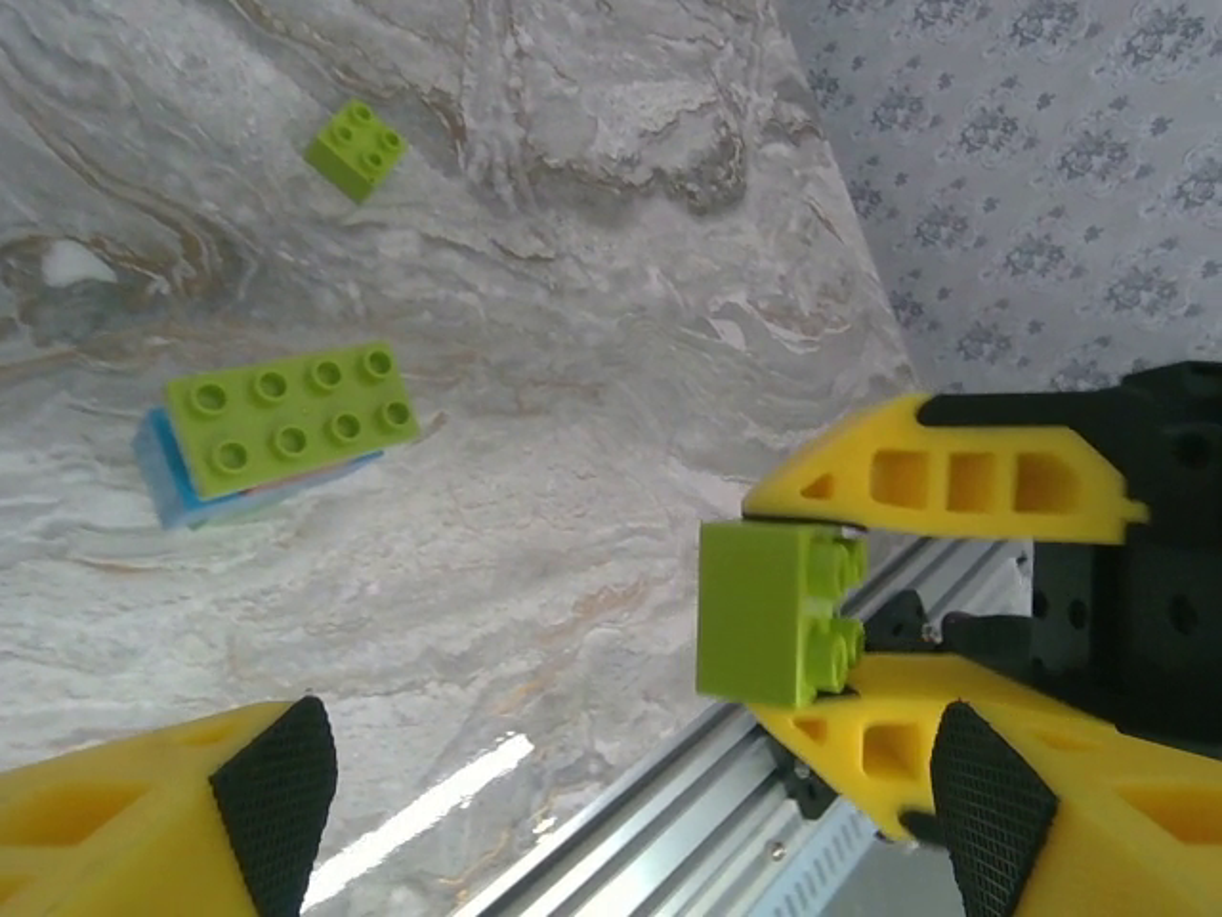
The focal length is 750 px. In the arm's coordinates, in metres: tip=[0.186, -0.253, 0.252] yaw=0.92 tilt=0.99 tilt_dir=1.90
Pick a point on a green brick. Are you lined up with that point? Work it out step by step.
Green brick: pixel (260, 425)
Where the gripper would land, going straight down: (209, 720)
Error right in the picture: about -0.021 m (as if seen from straight overhead; perspective puts the point's pixel right of the landing spot)
Error up in the picture: about 0.077 m
Picture right, in the arm's axes = (cos(yaw), sin(yaw)) = (cos(0.92), sin(0.92)) = (0.606, 0.796)
Picture up, in the arm's axes = (-sin(yaw), cos(yaw)) = (-0.796, 0.606)
Move = error right * picture right + error up * picture up = -0.021 * (0.606, 0.796) + 0.077 * (-0.796, 0.606) = (-0.074, 0.030) m
Goal = tip + move = (0.186, -0.253) + (-0.074, 0.030) = (0.112, -0.223) m
Distance to move = sqrt((-0.074)^2 + 0.030^2) = 0.080 m
Lined up (within 0.02 m)? 0.080 >= 0.02, so no
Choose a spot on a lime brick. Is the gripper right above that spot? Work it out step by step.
Lime brick: pixel (774, 644)
Where the gripper would land, going straight down: (209, 720)
Error right in the picture: about 0.043 m
Error up in the picture: about 0.015 m
Picture right, in the arm's axes = (cos(yaw), sin(yaw)) = (cos(0.92), sin(0.92)) = (0.606, 0.796)
Picture up, in the arm's axes = (-sin(yaw), cos(yaw)) = (-0.796, 0.606)
Move = error right * picture right + error up * picture up = 0.043 * (0.606, 0.796) + 0.015 * (-0.796, 0.606) = (0.014, 0.043) m
Goal = tip + move = (0.186, -0.253) + (0.014, 0.043) = (0.200, -0.210) m
Distance to move = sqrt(0.014^2 + 0.043^2) = 0.045 m
Lined up (within 0.02 m)? 0.045 >= 0.02, so no
